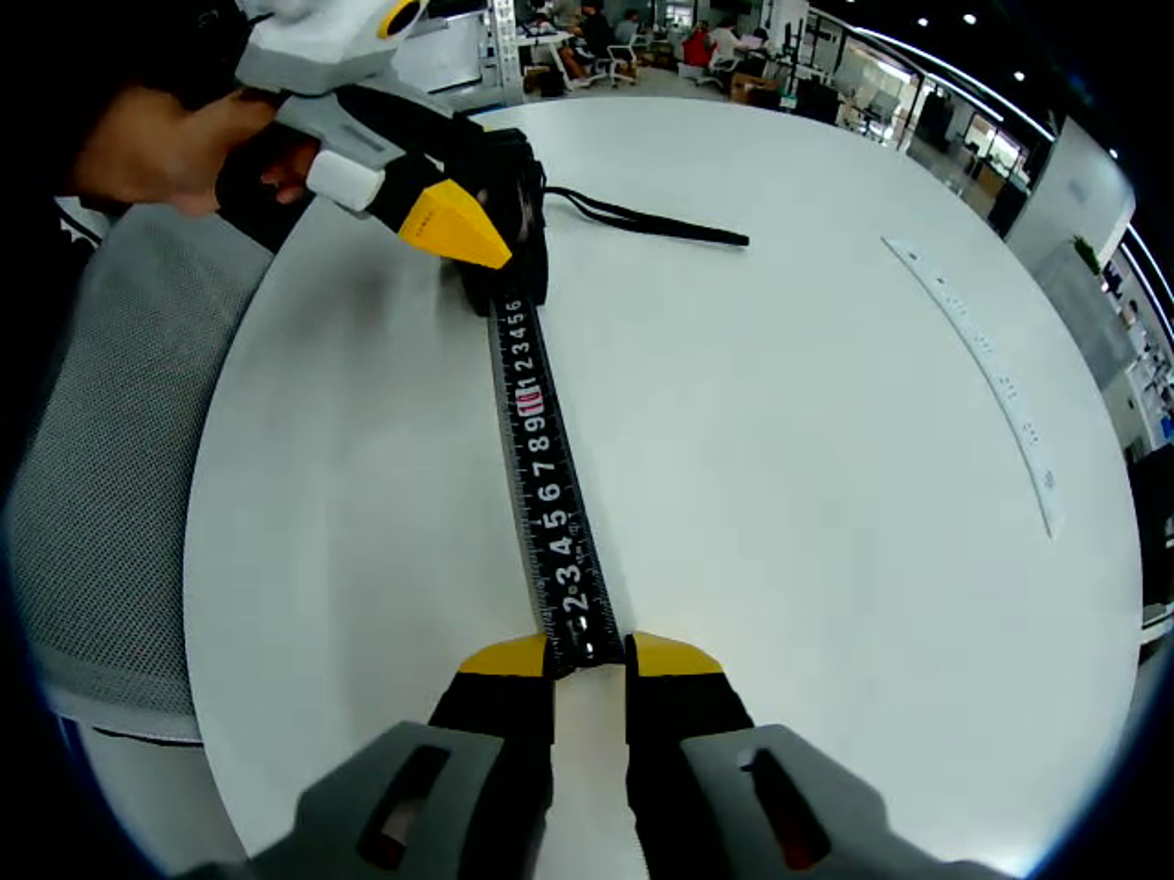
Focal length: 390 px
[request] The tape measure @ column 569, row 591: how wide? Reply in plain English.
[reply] A grasp on the tape measure @ column 569, row 591 requires a jaw opening of about 2.2 cm.
